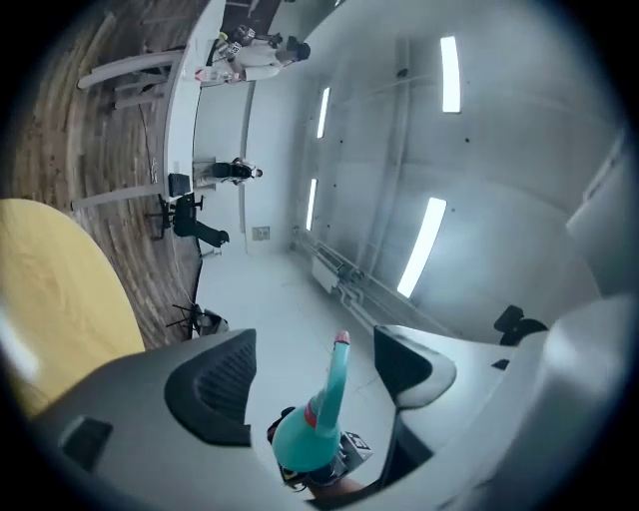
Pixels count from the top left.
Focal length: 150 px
Okay, the spot at pixel [265, 137] versus the spot at pixel [307, 168]: which one's closer to the camera?
[A] the spot at pixel [307, 168]
[B] the spot at pixel [265, 137]
[B] the spot at pixel [265, 137]
Would you say the spot at pixel [326, 196] sits under 28 ft away from the camera?
[A] Yes
[B] No
[A] Yes
Where along the depth axis is the spot at pixel [281, 225], counting from the camera?
[A] 17 ft
[B] 34 ft
[C] 8 ft
[D] 4 ft
[A] 17 ft
